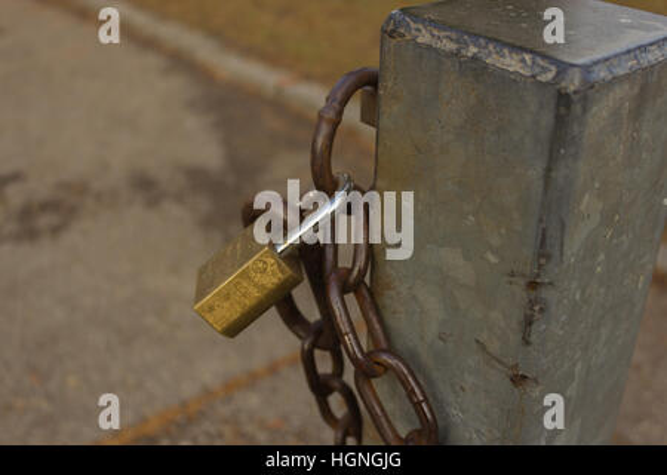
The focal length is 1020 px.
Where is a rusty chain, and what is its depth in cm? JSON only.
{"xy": [338, 312], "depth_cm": 47.0}
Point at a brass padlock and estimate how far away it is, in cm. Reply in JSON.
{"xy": [254, 273], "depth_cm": 48.3}
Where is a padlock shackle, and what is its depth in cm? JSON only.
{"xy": [319, 214], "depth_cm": 47.0}
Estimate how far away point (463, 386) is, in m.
0.478
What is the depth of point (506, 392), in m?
0.461
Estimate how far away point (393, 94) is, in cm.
43.8
